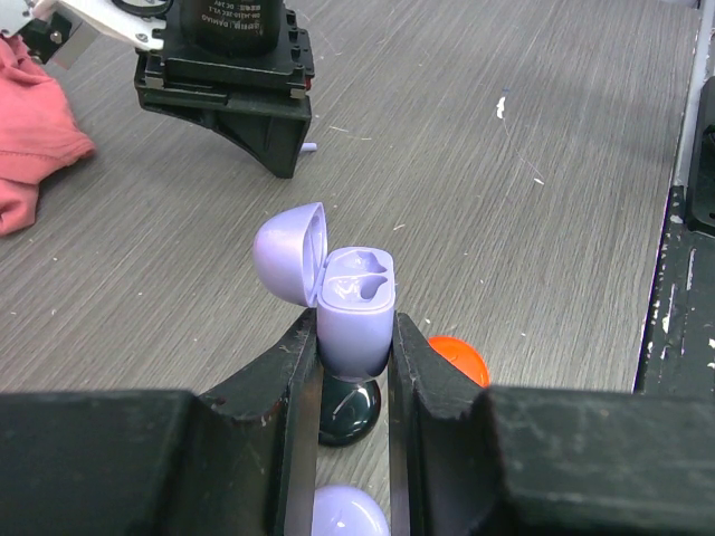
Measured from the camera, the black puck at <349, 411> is 22.9 centimetres away.
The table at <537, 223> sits 32.5 centimetres from the camera.
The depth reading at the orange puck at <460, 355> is 24.6 centimetres.
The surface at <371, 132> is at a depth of 37.2 centimetres.
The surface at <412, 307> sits 28.5 centimetres from the camera.
